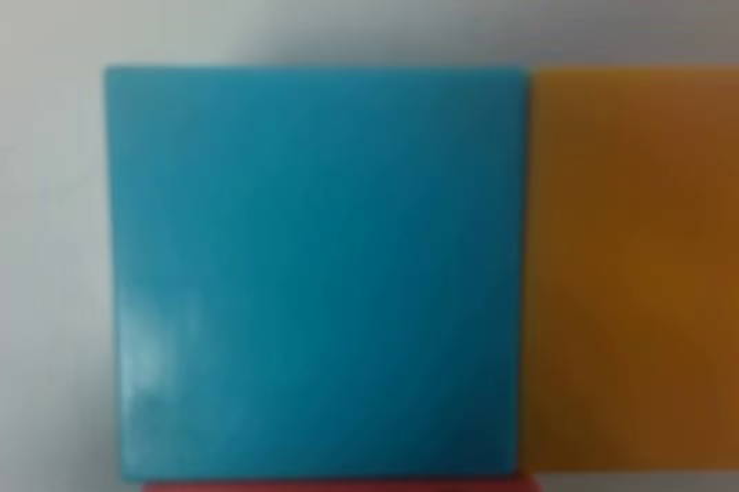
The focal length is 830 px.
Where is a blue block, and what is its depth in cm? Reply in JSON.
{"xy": [317, 221], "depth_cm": 9.4}
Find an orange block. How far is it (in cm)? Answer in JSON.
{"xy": [630, 386], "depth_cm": 10.3}
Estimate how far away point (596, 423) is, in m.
0.10
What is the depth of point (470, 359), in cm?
9.8
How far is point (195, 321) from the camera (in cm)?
9.6
